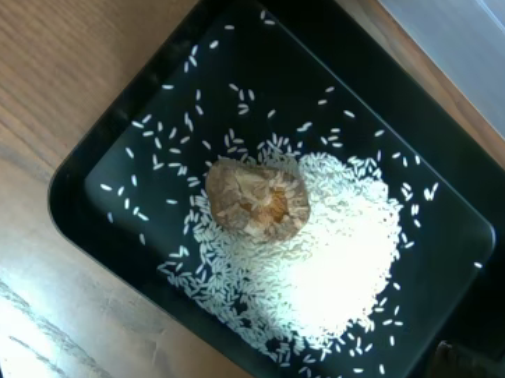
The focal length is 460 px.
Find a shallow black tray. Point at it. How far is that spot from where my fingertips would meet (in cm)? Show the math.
Where the fingertips would meet: at (210, 367), depth ≈ 9.5 cm
Shallow black tray: at (465, 303), depth ≈ 31.4 cm
Forward = object depth - fingertip depth = 31.4 - 9.5 = 21.9 cm
Right of the fingertips ≈ 17.5 cm
Down from the fingertips ≈ 3.4 cm
Distance = √(forward² + right² + down²) = √(21.9² + 17.5² + 3.4²) = 28.2 cm
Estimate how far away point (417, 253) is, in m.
0.306
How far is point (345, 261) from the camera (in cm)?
29.3
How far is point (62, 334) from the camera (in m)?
0.259
